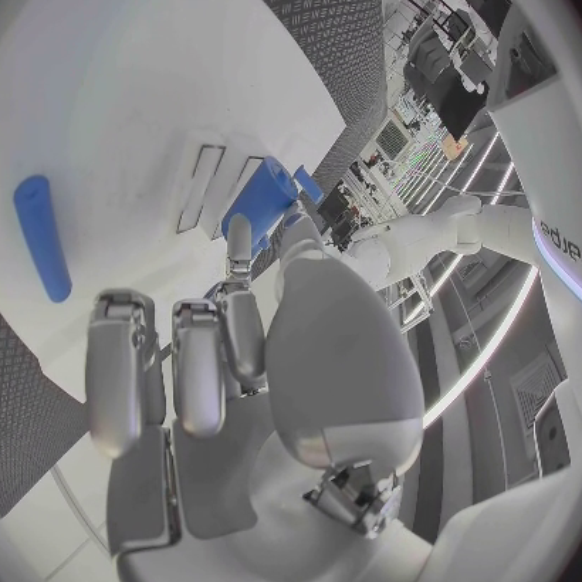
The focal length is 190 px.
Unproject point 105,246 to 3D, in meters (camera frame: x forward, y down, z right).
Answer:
(0.073, -0.019, -0.102)

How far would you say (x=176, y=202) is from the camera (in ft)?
0.34

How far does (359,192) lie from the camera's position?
124.4cm

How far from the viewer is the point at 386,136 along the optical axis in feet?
6.54

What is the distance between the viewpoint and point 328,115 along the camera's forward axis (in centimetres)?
19.0

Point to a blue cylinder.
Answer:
(43, 234)

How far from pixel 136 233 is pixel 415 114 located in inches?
152.73

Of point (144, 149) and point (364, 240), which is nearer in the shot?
point (144, 149)

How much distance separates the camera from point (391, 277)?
0.37 meters

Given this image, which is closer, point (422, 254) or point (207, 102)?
point (207, 102)

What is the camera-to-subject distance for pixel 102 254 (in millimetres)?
74

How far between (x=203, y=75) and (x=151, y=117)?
2.8 centimetres

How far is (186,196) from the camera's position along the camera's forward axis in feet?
0.35

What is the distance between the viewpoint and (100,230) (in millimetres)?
64

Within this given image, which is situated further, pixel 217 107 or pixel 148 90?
pixel 217 107

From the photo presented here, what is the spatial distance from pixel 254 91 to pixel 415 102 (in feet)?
12.38

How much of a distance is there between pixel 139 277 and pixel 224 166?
0.318ft

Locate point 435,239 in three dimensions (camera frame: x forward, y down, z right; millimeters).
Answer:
(349, -86, 318)
